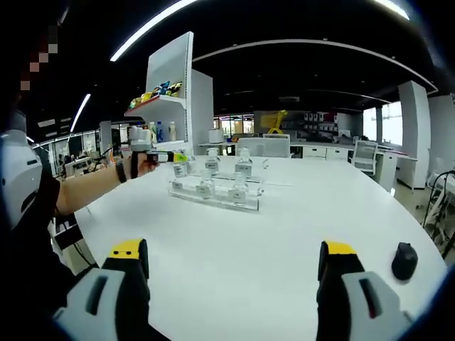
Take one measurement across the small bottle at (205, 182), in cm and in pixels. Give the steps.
Real size: about 9.2 cm
Endpoints: (205, 170), (205, 198)
Size in pixels = 198 - 170 = 28 px
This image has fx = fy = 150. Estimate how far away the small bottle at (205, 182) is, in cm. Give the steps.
Depth = focal length * real size / size in pixels = 150 * 9.2 / 28 = 49.3 cm
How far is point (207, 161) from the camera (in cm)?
48.9
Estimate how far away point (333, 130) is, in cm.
424.9
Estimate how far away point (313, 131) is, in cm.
460.2
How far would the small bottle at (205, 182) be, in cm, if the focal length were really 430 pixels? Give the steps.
Depth = focal length * real size / size in pixels = 430 * 9.2 / 28 = 141.3 cm
